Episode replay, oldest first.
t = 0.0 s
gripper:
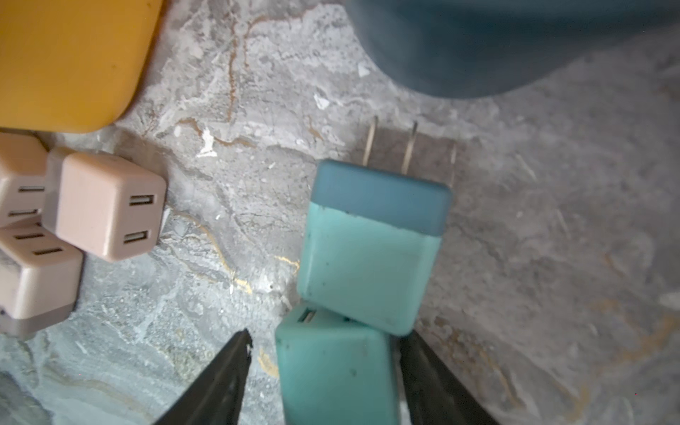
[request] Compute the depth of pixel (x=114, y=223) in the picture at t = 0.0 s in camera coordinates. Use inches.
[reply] ~4.3 inches
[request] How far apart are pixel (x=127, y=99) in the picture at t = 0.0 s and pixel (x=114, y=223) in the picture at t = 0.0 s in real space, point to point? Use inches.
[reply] ~2.4 inches
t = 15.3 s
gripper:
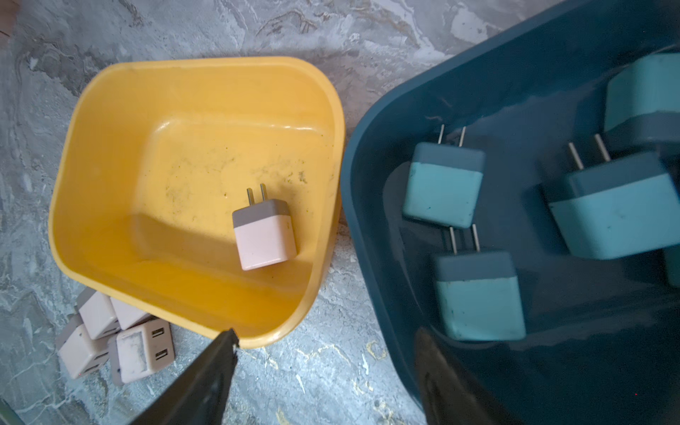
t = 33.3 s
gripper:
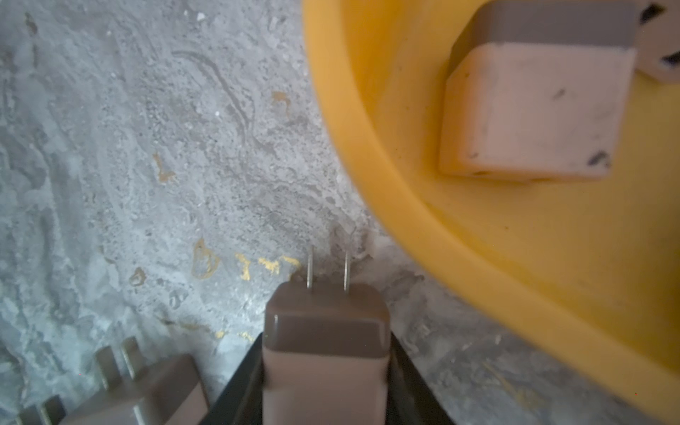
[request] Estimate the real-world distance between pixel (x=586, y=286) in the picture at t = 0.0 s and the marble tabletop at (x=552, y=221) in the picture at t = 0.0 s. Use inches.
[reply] ~0.9 inches
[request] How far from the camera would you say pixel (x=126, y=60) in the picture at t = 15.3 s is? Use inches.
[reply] ~11.8 inches
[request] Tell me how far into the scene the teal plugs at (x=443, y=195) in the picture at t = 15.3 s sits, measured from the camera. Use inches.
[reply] ~5.8 inches
